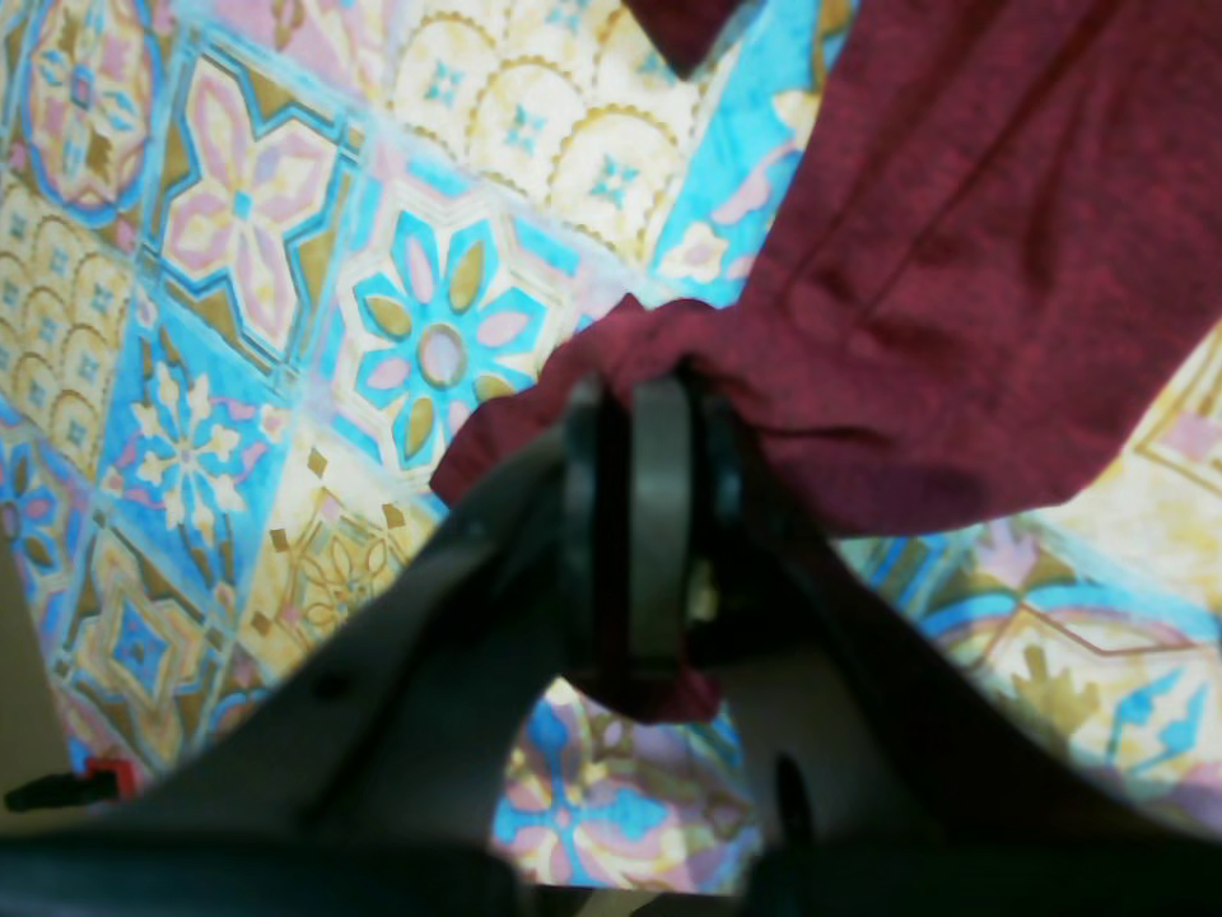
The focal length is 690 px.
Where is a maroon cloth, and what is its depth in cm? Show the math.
Pixel: (1071, 161)
Opposite edges: (805, 152), (1118, 449)
Size in pixels = sqrt((1118 - 805)**2 + (449 - 152)**2) = 431 px
Real size ~ 8.2 cm
Depth = focal length * real size / size in pixels = 690 * 8.2 / 431 = 13.1 cm
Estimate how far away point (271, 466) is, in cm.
22.5
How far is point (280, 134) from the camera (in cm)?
20.5
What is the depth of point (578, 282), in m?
0.170
